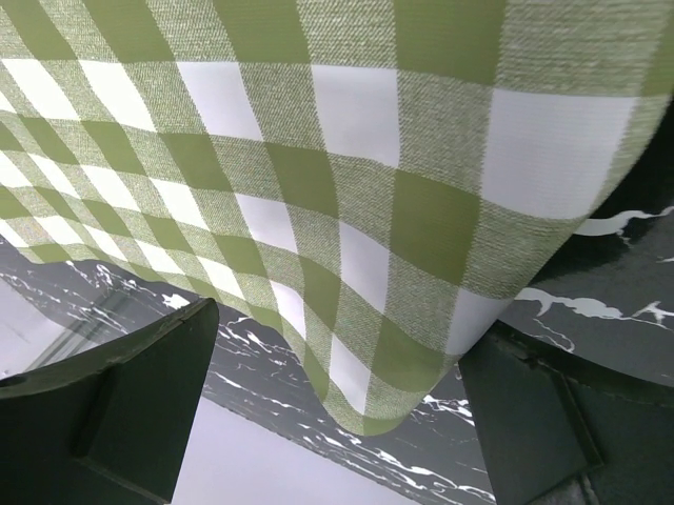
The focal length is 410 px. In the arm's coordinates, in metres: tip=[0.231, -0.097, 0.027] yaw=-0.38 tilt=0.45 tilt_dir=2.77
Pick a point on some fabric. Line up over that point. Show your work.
Fabric: pixel (352, 170)
Where the gripper would land: (338, 300)
Offset right in the picture ≈ 0.000 m
Offset up in the picture ≈ 0.054 m
Picture right, in the arm's axes = (cos(yaw), sin(yaw)) = (cos(-0.38), sin(-0.38)) = (0.929, -0.371)
Picture up, in the arm's axes = (-sin(yaw), cos(yaw)) = (0.371, 0.929)
Move = offset right × picture right + offset up × picture up = 0.000 × (0.929, -0.371) + 0.054 × (0.371, 0.929) = (0.020, 0.050) m
New position = tip + move = (0.231, -0.097) + (0.020, 0.050) = (0.251, -0.047) m
Length of the move = √(0.020² + 0.050²) = 0.054 m
Already lined up (within 0.02 m)? 0.054 ≥ 0.02, so no
